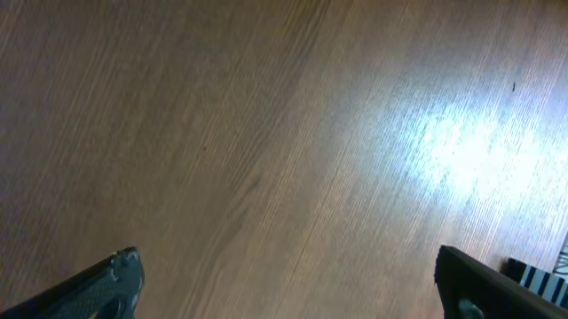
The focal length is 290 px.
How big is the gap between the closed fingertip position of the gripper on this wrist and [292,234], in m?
0.222

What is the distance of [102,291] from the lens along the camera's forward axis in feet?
0.247

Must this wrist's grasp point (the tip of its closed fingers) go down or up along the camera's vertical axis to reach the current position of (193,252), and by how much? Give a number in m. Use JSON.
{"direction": "down", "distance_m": 0.063}

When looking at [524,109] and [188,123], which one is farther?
[524,109]

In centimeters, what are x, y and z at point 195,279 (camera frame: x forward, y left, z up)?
(30.1, 9.0, -12.7)

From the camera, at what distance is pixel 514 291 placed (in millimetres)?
65

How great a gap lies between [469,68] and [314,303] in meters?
0.322

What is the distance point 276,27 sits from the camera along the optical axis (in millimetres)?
306

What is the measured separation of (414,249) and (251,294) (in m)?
0.190

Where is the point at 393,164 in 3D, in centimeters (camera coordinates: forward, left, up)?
(32.4, -12.6, -0.7)

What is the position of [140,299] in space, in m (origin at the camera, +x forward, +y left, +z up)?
(0.295, 0.146, -0.147)

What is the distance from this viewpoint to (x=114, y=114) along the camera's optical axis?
0.947 feet

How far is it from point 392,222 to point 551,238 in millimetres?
210

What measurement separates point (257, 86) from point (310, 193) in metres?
0.128

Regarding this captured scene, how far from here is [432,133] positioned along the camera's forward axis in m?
0.329

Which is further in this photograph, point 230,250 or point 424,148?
point 424,148

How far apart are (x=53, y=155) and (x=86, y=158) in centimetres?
3.1

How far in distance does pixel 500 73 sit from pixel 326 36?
0.707 ft

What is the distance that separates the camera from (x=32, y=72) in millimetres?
279

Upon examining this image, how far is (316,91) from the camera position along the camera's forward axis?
313 mm

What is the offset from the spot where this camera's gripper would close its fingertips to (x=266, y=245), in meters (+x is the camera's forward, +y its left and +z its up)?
(0.214, 0.016, -0.059)

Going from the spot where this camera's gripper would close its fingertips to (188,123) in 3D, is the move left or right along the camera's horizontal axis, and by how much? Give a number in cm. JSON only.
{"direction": "left", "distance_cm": 9.6}

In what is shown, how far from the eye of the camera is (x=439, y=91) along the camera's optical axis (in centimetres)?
32.9

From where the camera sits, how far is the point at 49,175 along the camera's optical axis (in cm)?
28.3

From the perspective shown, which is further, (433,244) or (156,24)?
(433,244)
